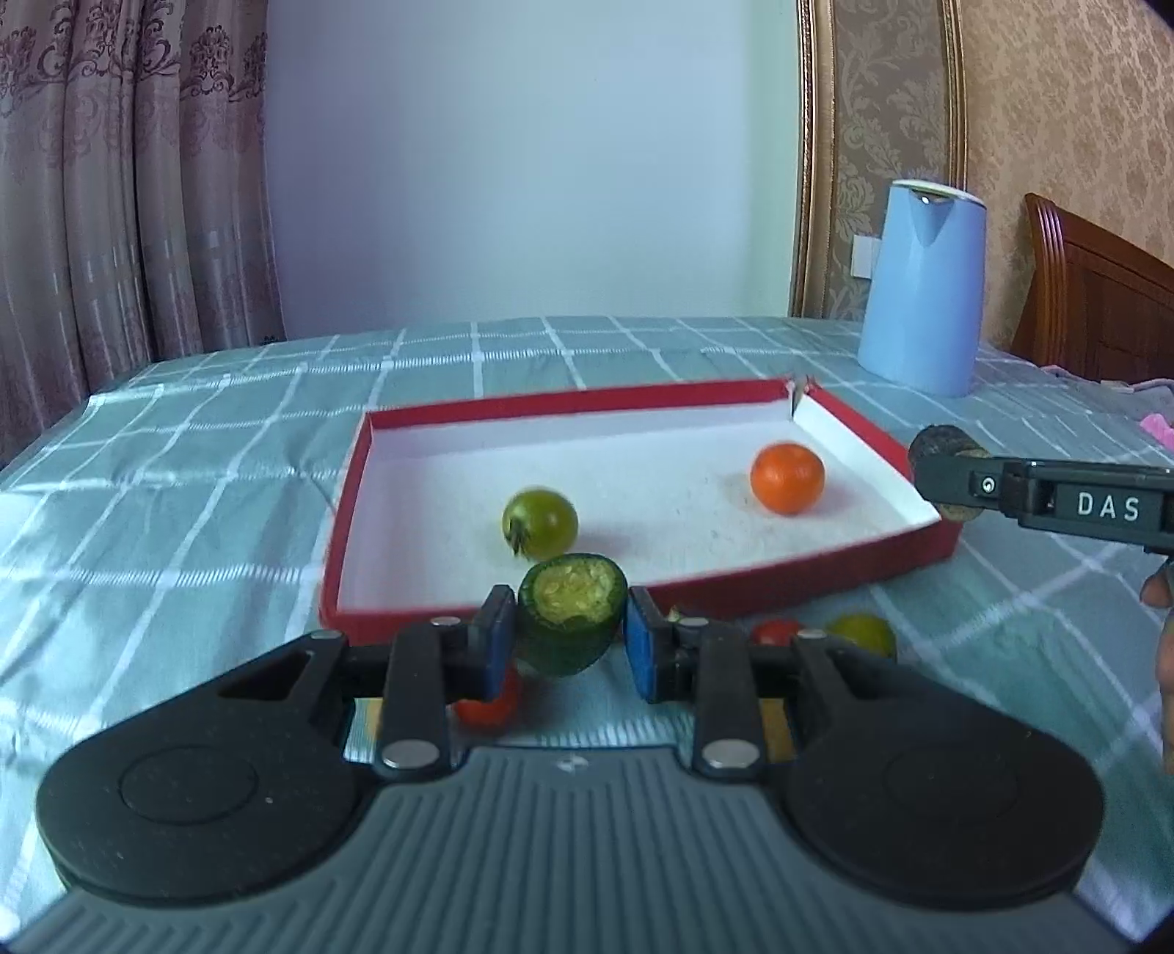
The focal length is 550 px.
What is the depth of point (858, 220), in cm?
93.2
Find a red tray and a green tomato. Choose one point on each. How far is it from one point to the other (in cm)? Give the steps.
Red tray: at (650, 465), depth ≈ 34.0 cm
Green tomato: at (540, 521), depth ≈ 24.4 cm
Offset in the image plane ≈ 6.8 cm
Depth offset = 34.0 - 24.4 = 9.6 cm
Distance = √(offset in the image plane² + depth offset²) = √(6.8² + 9.6²) = 11.8 cm
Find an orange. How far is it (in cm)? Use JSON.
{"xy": [789, 472], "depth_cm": 28.2}
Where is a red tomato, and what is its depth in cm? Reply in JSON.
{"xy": [495, 720], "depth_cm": 17.1}
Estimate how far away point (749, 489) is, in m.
0.318
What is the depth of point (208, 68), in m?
0.750
